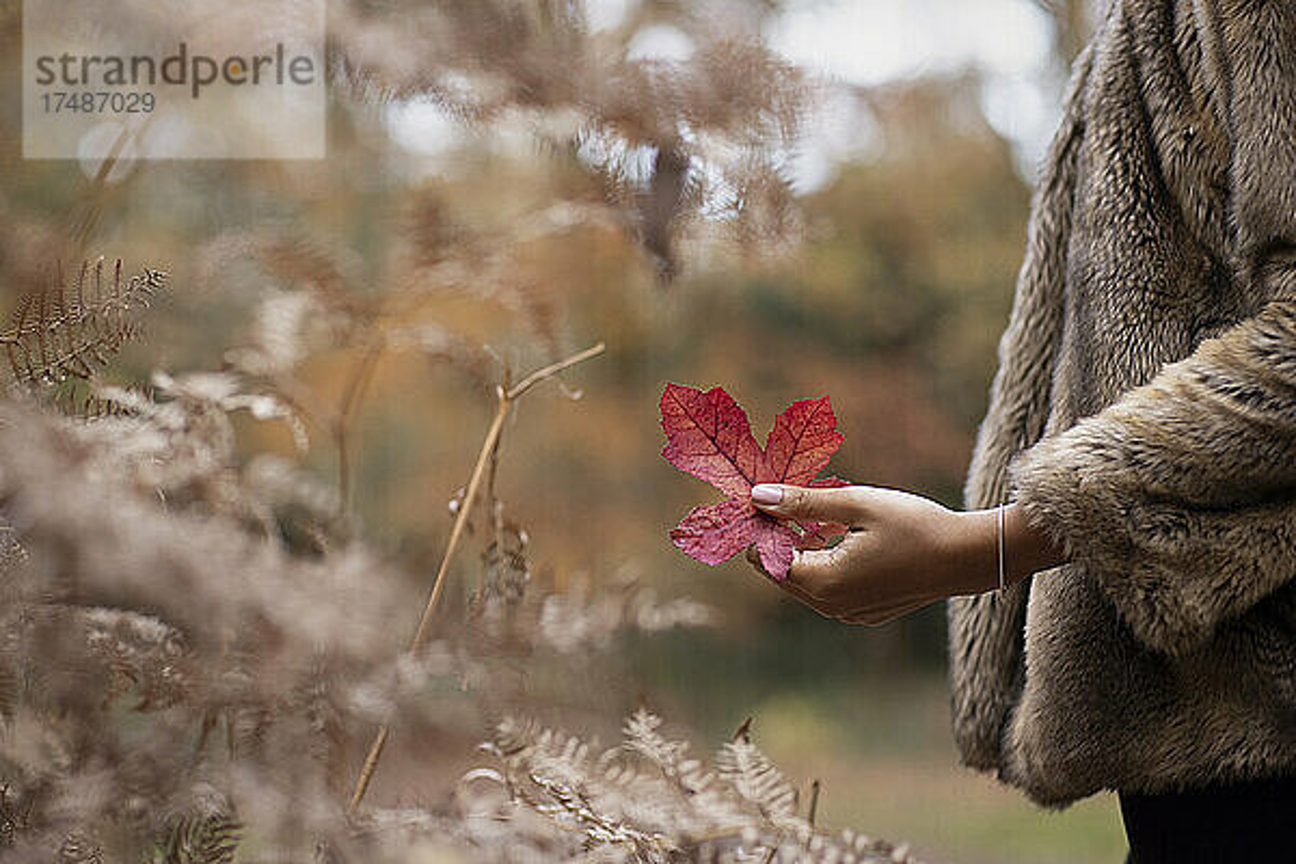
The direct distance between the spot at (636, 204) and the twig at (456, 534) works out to 44.3 cm.
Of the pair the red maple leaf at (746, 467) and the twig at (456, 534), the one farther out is the twig.
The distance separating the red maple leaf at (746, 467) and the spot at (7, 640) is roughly 40.4 cm.
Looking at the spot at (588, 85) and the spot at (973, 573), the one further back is the spot at (588, 85).
